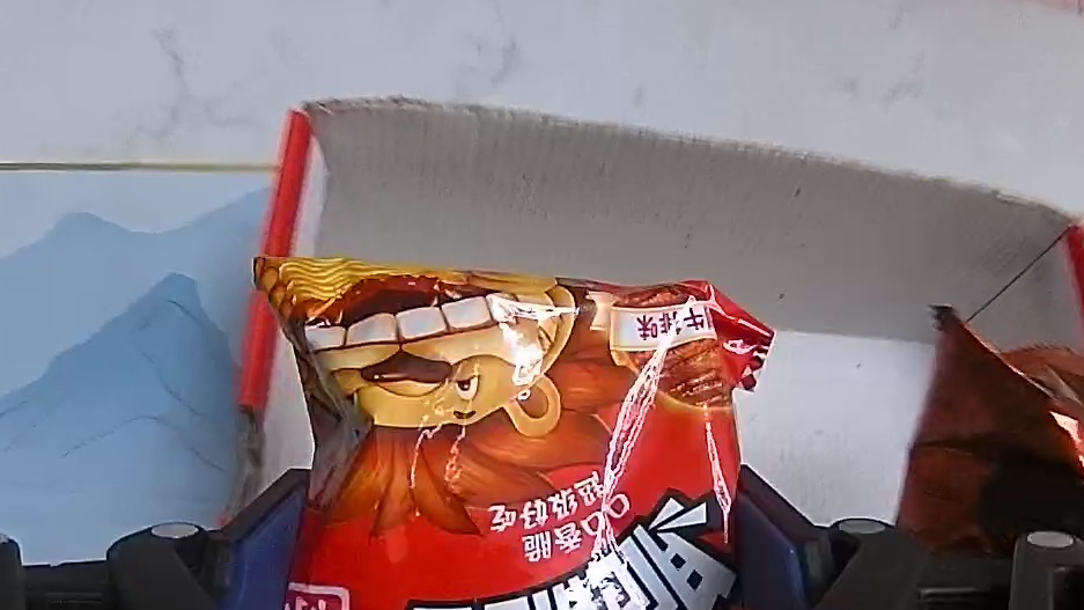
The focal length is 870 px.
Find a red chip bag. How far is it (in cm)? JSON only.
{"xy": [517, 522], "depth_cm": 12.4}
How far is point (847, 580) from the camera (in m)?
0.086
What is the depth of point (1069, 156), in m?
0.449
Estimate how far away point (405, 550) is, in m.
0.121
